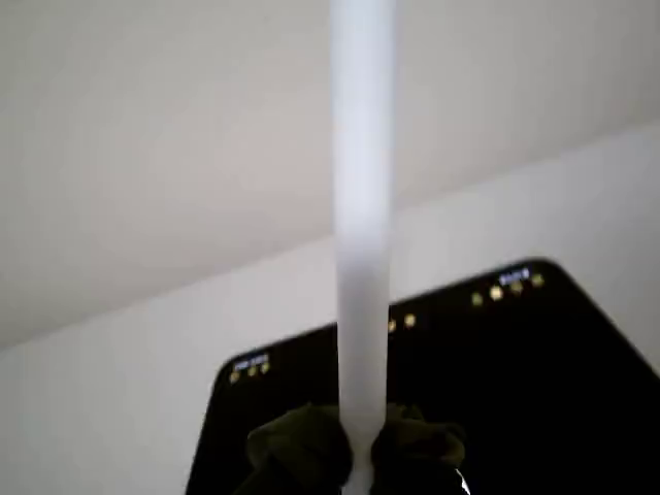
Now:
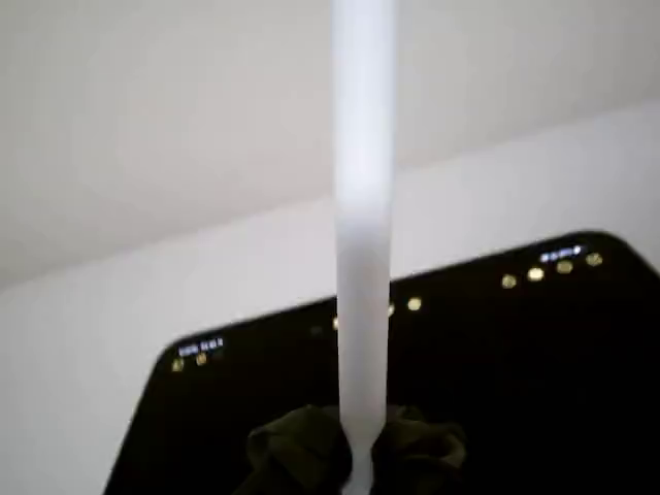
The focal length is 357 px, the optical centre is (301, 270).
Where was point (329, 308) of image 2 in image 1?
hidden
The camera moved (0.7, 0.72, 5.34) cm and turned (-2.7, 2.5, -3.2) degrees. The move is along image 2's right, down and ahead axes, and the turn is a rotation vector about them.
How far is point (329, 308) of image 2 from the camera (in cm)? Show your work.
Match in image 1: hidden, so can't triangulate
Depth ≈ 18.6 cm
